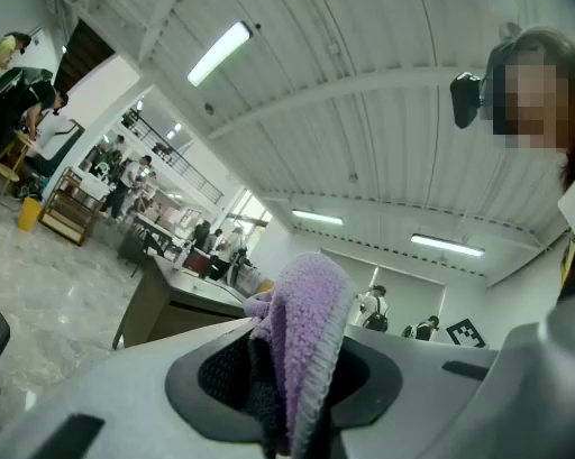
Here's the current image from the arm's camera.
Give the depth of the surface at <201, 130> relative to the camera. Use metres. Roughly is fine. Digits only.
2.78
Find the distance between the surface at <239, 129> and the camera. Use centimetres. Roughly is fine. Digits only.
266
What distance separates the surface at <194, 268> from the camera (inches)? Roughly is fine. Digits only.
122
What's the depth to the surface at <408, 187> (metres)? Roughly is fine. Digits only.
2.11
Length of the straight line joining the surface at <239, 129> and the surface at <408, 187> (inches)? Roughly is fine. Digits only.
111
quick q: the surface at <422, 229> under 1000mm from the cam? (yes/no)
No
